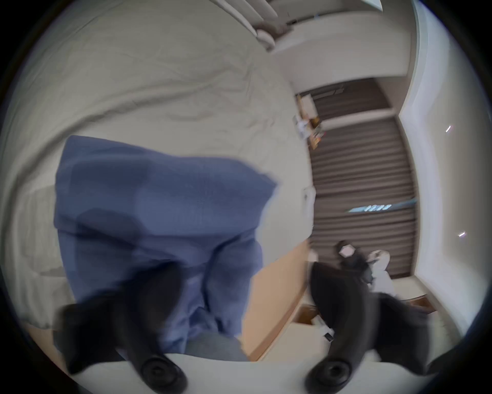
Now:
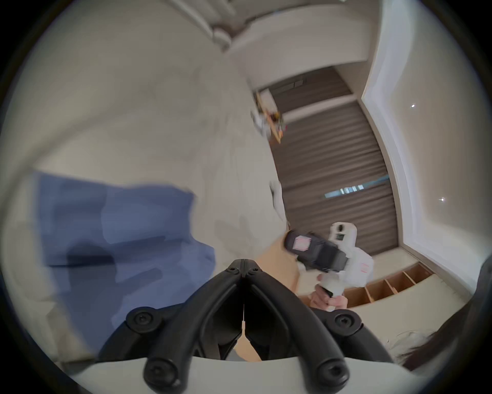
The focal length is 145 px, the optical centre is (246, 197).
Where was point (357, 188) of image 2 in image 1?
[383, 208]
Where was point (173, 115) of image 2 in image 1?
[225, 106]
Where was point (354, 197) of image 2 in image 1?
[378, 216]
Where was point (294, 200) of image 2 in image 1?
[319, 209]
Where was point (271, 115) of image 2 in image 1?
[311, 120]
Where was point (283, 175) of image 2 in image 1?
[315, 182]
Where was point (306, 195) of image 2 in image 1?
[332, 206]
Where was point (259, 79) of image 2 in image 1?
[301, 83]
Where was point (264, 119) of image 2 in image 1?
[305, 123]
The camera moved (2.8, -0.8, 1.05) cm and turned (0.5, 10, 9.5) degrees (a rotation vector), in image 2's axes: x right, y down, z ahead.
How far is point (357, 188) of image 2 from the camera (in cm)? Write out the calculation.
In image 1: (383, 208)
Lens distortion: too large to triangulate
Depth ≈ 237.3 cm
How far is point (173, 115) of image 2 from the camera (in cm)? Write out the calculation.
In image 1: (225, 106)
Lens distortion: too large to triangulate
Depth ≈ 23.4 cm
